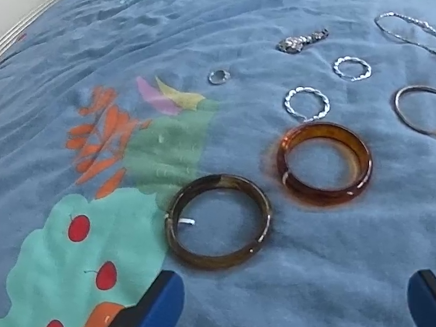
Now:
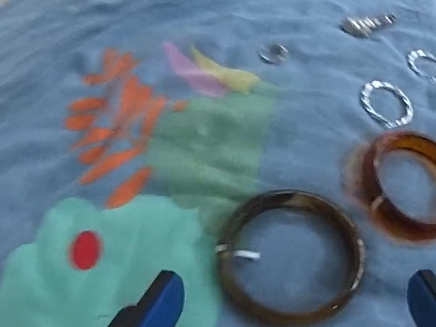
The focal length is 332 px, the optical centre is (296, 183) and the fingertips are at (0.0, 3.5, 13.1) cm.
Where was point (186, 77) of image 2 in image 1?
[152, 102]
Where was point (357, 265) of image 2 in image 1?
[264, 224]
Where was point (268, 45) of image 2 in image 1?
[214, 71]
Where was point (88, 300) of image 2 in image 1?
[78, 261]
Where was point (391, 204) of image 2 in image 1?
[295, 179]
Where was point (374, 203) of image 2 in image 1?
[283, 179]
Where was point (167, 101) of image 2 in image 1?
[138, 121]
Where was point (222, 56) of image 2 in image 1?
[179, 83]
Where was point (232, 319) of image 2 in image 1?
[171, 264]
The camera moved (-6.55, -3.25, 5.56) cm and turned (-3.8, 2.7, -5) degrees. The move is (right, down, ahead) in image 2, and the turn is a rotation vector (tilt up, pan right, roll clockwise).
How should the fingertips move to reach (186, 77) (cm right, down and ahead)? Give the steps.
Match in image 1: (152, 102)
Lens distortion: too large to triangulate
Depth ≈ 22.7 cm
Right of the camera ≈ -8.2 cm
Down from the camera ≈ -7.8 cm
From the fingertips = (right, down, depth) - fingertips = (-8.2, -7.8, 22.7) - (0.0, 3.5, 13.1) = (-8.2, -11.3, 9.6) cm
Would the fingertips close on that exact spot? no
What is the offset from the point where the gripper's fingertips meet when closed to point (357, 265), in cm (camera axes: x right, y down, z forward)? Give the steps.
Match in image 1: (264, 224)
Lens distortion: small
Without the rotation = (264, 224) rotated by (3.8, -2.7, 5) degrees = (246, 198)
Shift in x = 246 - 357 = -111 px
Pixels from centre = 246 - 296 = -50 px
Depth = (focal length × move right - pixels from centre × move ahead) / shift = (332 × (-6.55) - (-50) × 5.56) / (-111) = (-2174.6 - (-278)) / (-111) = -1896.6 / (-111) = 17.1 cm
Right of the camera ≈ 3.2 cm
Down from the camera ≈ 4.4 cm
From the fingertips = (right, down, depth) - fingertips = (3.2, 4.4, 17.1) - (0.0, 3.5, 13.1) = (3.2, 0.9, 4.0) cm
Would the fingertips close on that exact spot? no
